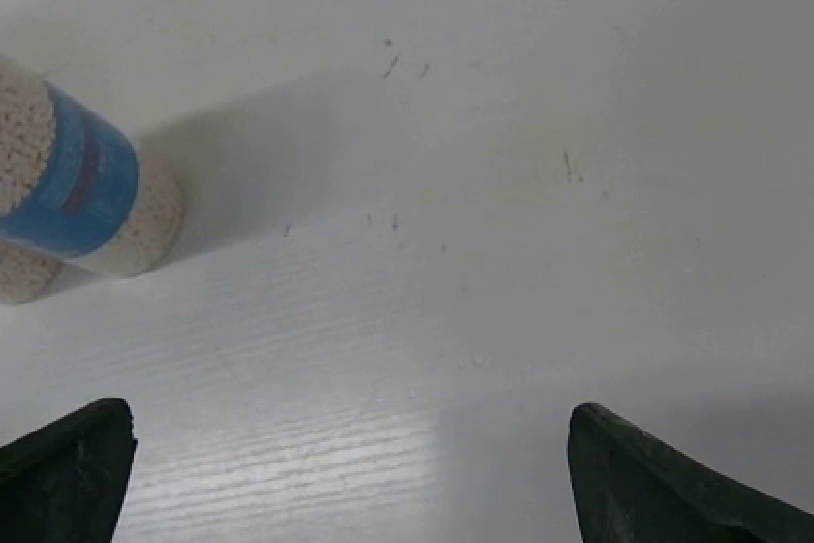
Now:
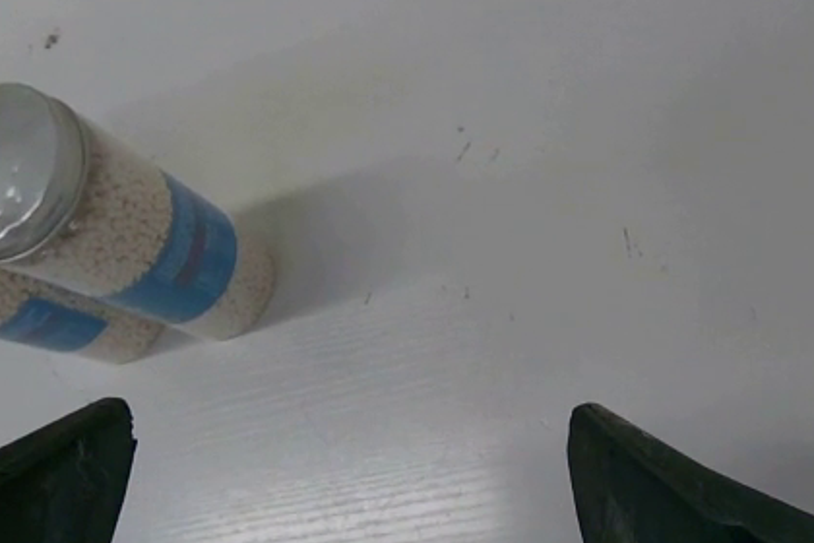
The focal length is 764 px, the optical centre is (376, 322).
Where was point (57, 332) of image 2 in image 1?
out of view
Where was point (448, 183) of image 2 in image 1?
[375, 101]
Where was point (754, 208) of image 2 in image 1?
[703, 130]
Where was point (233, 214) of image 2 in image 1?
[133, 133]
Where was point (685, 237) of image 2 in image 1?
[629, 162]
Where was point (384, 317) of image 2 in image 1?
[305, 249]
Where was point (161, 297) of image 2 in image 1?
[50, 227]
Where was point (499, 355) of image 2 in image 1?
[429, 291]
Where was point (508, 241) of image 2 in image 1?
[440, 166]
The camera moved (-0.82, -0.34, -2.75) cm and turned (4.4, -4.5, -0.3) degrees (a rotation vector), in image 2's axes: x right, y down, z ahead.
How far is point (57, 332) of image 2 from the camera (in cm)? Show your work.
Same point in image 1: out of view, so can't triangulate
Depth ~ 32.8 cm
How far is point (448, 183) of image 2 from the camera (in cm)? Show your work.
Same point in image 1: (375, 101)
Lens distortion: small
Corrected for the turn = (375, 101) rotated by (-4.4, 4.5, 0.3) degrees = (436, 163)
Parallax in y = 163 - 183 = -20 px
Pixels from centre = 163 - 322 = -159 px
Depth = (focal length * move down - pixels from centre * move ahead) / parallax = (764 * (-0.34) - (-159) * (-2.75)) / (-20) = (-259.76 - 437.25) / (-20) = -697.01 / (-20) = 34.9 cm
